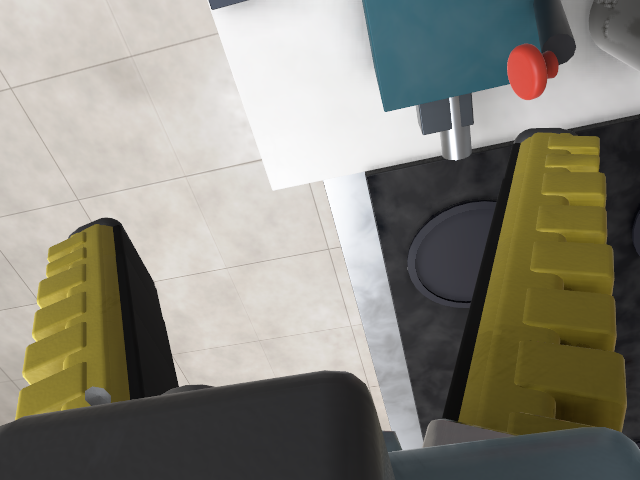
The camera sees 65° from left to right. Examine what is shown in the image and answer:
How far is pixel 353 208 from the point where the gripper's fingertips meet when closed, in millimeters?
677

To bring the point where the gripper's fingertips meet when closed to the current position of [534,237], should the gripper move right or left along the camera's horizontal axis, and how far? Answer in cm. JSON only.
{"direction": "right", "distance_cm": 4.0}

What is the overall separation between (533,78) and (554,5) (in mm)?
131

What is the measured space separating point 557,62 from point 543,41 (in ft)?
0.13

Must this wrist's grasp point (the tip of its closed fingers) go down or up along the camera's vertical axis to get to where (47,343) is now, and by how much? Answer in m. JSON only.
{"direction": "down", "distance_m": 0.027}

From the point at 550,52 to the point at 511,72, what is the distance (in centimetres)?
2.6

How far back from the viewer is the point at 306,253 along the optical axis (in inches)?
76.02

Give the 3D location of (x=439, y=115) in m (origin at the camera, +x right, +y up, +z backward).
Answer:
(0.137, 0.143, -0.572)

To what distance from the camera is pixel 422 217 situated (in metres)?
0.75

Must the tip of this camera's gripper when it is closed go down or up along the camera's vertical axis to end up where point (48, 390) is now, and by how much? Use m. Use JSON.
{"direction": "down", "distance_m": 0.033}

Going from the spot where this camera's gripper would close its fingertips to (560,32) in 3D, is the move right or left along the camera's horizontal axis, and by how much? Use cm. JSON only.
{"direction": "right", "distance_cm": 16.7}

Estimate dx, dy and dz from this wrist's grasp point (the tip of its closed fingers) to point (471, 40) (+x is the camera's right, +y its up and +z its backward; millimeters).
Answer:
(145, 183, -330)

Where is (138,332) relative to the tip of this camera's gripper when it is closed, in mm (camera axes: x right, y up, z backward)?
(-36, -25, 41)

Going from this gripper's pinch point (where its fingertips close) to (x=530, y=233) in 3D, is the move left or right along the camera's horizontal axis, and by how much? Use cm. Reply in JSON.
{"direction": "right", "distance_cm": 4.0}

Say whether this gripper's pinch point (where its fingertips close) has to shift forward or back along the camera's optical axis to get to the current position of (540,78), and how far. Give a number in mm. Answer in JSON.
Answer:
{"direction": "forward", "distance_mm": 171}

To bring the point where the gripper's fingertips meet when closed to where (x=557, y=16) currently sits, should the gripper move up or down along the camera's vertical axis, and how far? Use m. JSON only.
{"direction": "up", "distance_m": 0.162}

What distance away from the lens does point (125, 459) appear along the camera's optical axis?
34 millimetres

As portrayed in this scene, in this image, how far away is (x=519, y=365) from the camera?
0.229 feet

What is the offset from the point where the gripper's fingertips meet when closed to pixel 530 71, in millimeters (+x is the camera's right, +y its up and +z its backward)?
(134, 101, -173)

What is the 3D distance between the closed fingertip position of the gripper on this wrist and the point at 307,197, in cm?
165.1
